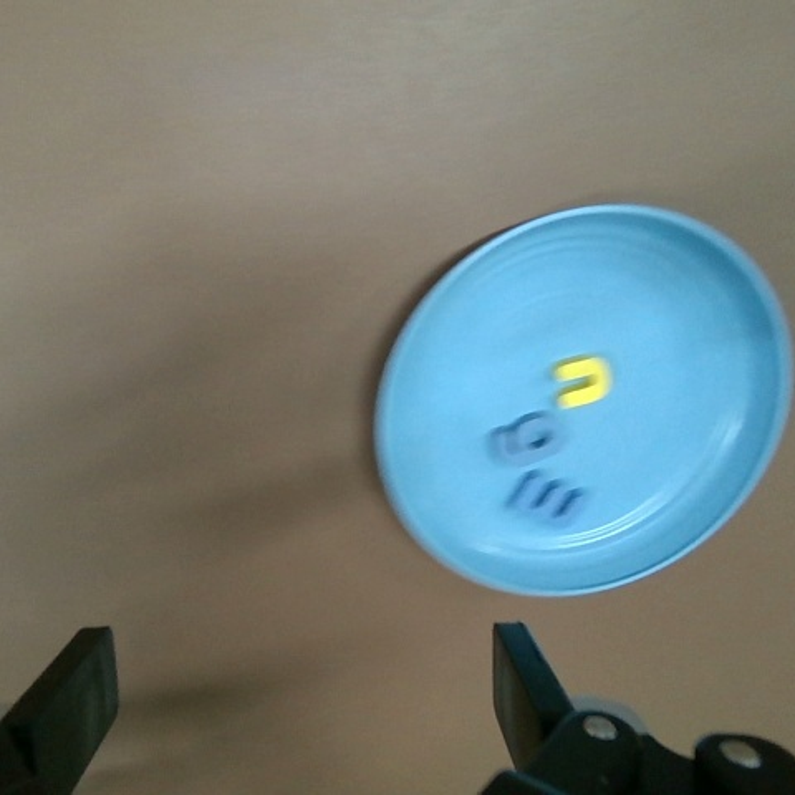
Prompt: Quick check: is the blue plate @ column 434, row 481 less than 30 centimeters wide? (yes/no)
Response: Yes.

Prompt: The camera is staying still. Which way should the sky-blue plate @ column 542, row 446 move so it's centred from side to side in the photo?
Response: Left.

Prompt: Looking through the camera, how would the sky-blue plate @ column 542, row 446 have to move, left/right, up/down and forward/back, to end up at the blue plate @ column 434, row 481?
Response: Left by 5.5 centimeters, down by 1.8 centimeters, back by 0.1 centimeters.

